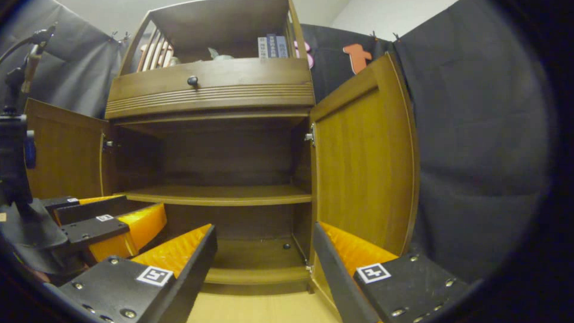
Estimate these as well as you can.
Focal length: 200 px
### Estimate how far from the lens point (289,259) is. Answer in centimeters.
62.9 centimeters

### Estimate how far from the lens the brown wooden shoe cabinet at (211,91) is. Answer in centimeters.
40.8 centimeters

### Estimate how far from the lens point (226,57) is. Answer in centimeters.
55.3 centimeters

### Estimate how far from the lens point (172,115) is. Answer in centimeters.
40.3 centimeters

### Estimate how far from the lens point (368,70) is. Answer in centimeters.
22.2 centimeters

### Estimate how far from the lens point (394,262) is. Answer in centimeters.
7.9 centimeters

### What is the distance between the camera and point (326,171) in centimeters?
40.5 centimeters

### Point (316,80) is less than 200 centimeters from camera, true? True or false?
True

